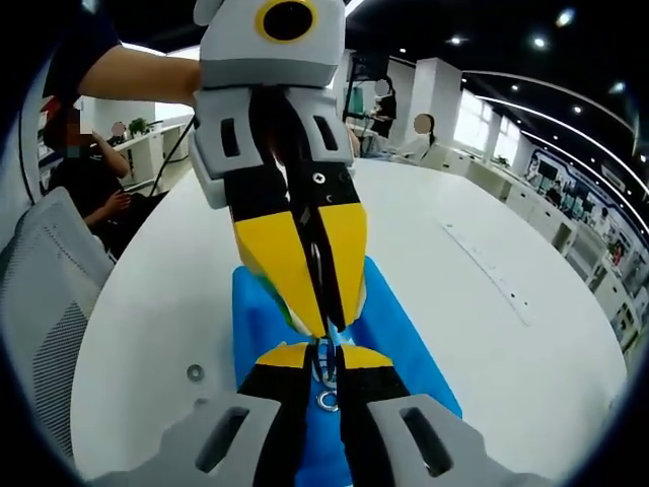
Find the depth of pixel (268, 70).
about 3.2 in
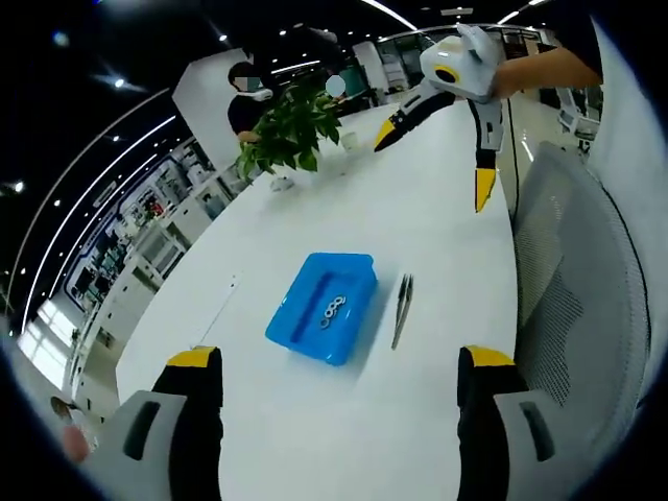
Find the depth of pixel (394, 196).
about 20.0 in
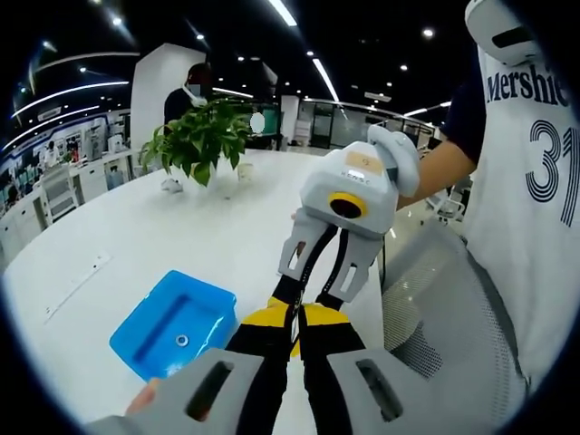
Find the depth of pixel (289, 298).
about 6.0 in
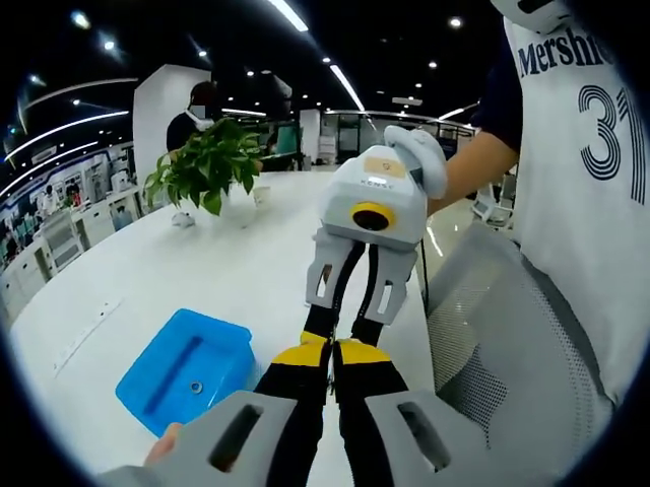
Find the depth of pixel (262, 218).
about 27.5 in
